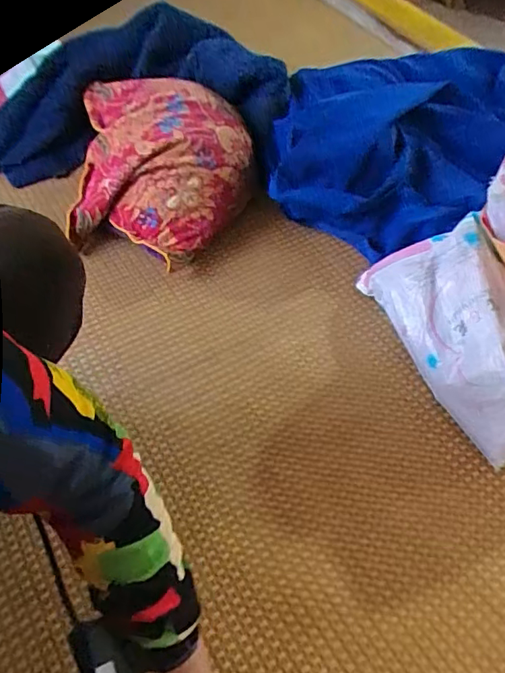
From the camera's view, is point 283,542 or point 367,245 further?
point 367,245

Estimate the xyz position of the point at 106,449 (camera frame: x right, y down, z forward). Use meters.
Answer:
(-0.099, 0.076, 0.357)

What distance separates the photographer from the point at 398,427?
77.2cm

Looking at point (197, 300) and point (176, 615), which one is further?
point (197, 300)

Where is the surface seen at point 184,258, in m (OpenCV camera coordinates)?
(-0.120, -0.138, 0.928)

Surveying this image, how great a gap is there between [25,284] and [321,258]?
0.559 meters

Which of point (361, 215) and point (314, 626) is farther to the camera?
point (361, 215)

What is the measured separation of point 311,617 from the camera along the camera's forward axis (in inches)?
24.37

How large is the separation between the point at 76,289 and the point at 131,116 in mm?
591

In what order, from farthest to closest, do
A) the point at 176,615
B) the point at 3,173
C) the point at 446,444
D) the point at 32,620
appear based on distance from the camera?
1. the point at 3,173
2. the point at 446,444
3. the point at 32,620
4. the point at 176,615

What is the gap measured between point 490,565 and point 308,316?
0.443 metres

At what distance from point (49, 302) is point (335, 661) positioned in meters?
0.507

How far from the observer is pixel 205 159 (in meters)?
0.931

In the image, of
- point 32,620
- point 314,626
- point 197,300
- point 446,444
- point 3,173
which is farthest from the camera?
point 3,173

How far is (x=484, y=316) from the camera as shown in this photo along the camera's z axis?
73.2cm

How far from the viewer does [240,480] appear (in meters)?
0.720

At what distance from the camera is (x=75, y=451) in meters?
0.337

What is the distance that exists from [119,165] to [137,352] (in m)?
0.339

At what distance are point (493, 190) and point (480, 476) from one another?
40.7cm

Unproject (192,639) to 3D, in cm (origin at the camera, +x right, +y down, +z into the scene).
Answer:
(-4.6, 23.2, 40.4)

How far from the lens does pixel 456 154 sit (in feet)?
3.277

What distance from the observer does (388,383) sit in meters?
0.812

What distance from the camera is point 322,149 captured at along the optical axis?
38.34 inches
